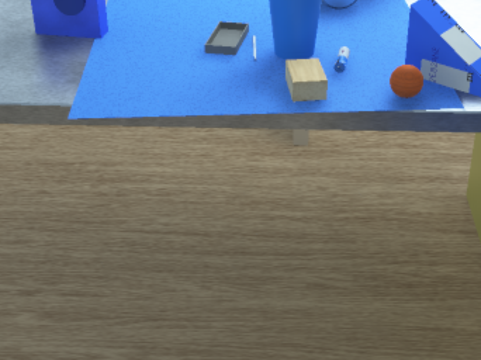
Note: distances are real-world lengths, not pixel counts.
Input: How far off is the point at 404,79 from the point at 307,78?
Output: 11.3cm
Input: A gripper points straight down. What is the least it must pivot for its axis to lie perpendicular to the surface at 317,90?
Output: 90 deg
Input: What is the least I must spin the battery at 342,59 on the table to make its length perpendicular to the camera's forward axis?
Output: 76 deg
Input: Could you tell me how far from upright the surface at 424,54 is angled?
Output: 0 deg
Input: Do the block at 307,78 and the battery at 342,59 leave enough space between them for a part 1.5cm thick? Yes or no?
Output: yes
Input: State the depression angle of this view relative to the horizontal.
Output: 34 deg
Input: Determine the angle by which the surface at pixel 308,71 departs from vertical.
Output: 90 deg
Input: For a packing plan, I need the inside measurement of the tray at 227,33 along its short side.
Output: 3.9cm
